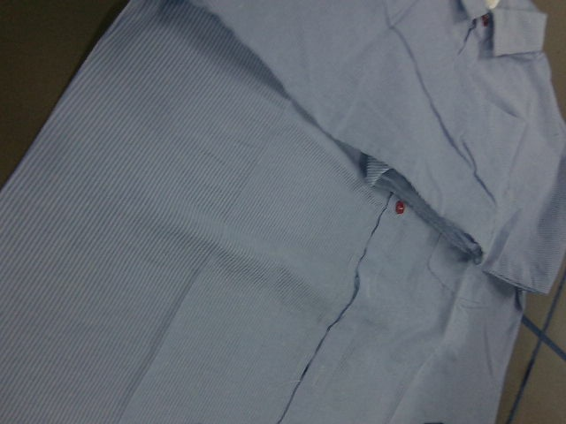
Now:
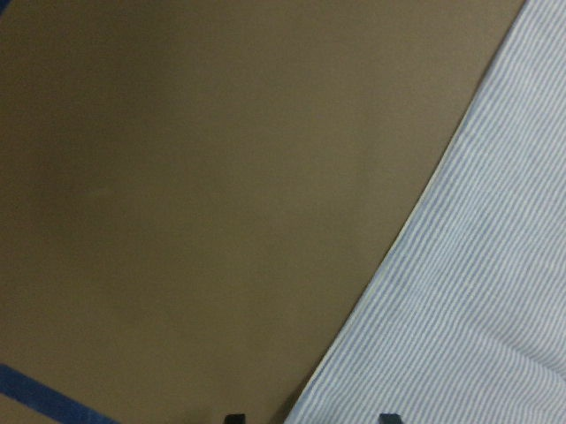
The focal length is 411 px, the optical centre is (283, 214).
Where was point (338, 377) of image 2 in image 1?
out of view
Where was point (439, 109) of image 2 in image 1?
out of view
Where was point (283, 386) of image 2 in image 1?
out of view
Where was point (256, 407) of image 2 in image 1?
out of view
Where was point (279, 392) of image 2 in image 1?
out of view
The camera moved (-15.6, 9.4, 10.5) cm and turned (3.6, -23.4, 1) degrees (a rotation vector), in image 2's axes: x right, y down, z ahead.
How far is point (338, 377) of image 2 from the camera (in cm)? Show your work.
Same point in image 1: out of view, so can't triangulate
Estimated depth ≈ 16.6 cm
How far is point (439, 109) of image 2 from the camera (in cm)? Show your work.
Same point in image 1: out of view, so can't triangulate
Estimated depth ≈ 17.0 cm
